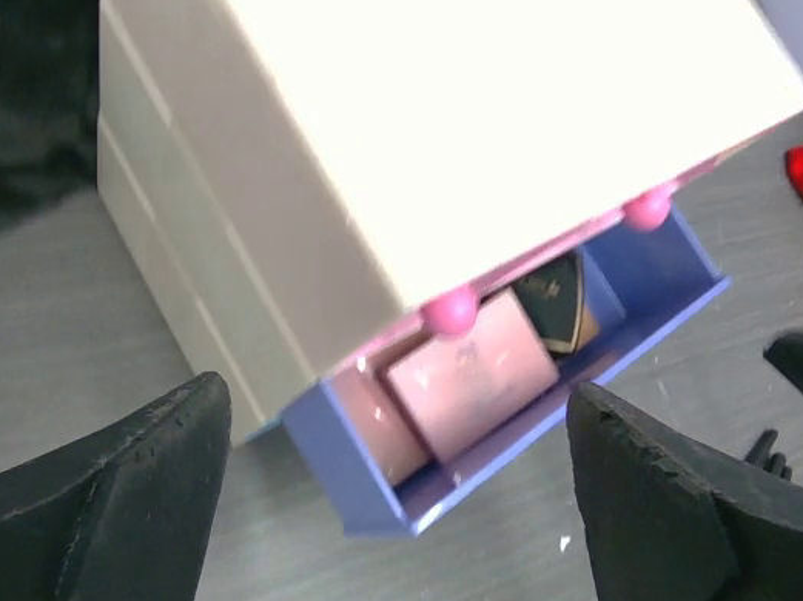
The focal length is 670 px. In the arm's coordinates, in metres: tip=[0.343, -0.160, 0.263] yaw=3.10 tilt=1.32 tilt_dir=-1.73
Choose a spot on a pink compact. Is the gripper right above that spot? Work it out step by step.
Pink compact: at (470, 376)
Spot straight below the gripper: (216, 518)
Error right in the image ~ 0.087 m
Error up in the image ~ 0.052 m
Image right, in the arm's axes = (cos(yaw), sin(yaw)) = (cos(3.10), sin(3.10)) = (-0.999, 0.042)
Image up, in the arm's axes = (-sin(yaw), cos(yaw)) = (-0.042, -0.999)
Move = error right * image right + error up * image up = 0.087 * (-0.999, 0.042) + 0.052 * (-0.042, -0.999) = (-0.089, -0.048) m
New position = tip + move = (0.343, -0.160) + (-0.089, -0.048) = (0.254, -0.208) m
Distance to move = sqrt((-0.089)**2 + (-0.048)**2) = 0.101 m
Lined up (within 0.02 m)? 0.101 >= 0.02, so no
